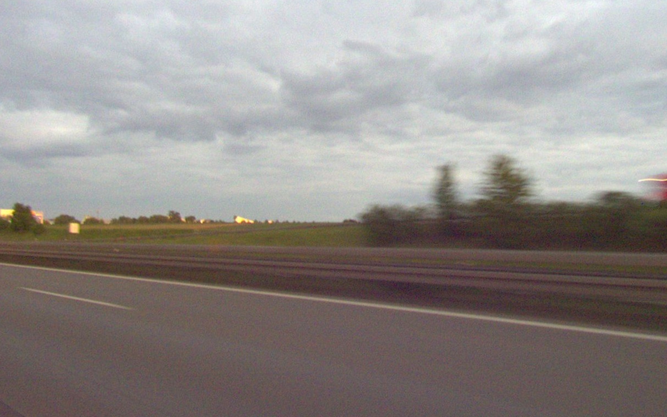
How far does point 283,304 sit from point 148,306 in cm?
284

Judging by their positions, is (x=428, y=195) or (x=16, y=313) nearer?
(x=16, y=313)

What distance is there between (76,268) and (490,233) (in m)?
28.3

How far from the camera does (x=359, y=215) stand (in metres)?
53.3

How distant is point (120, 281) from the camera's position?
64.6ft

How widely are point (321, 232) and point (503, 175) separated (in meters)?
25.9

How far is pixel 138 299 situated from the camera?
44.3 feet

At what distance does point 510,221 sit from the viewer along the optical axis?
1590 inches

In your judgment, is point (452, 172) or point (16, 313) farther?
point (452, 172)

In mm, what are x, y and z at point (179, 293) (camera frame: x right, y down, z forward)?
(-4069, 2230, 15040)

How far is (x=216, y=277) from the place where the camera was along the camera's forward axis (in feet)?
67.5

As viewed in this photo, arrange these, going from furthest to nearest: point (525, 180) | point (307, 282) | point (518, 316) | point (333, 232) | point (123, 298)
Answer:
point (333, 232)
point (525, 180)
point (307, 282)
point (123, 298)
point (518, 316)

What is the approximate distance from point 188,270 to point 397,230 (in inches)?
1314

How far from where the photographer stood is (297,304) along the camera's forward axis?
12048 mm

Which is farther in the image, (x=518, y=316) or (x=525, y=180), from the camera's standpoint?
(x=525, y=180)

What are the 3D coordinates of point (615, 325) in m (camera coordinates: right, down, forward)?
(4.63, 1.85, 8.52)

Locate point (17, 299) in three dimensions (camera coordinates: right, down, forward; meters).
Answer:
(-7.64, 2.18, 14.12)

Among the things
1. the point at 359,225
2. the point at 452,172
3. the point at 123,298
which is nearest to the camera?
the point at 123,298

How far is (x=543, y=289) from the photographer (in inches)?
385

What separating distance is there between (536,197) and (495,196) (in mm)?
3237

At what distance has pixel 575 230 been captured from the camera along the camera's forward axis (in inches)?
1650

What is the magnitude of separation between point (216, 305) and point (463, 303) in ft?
17.5

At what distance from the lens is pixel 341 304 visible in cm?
1194
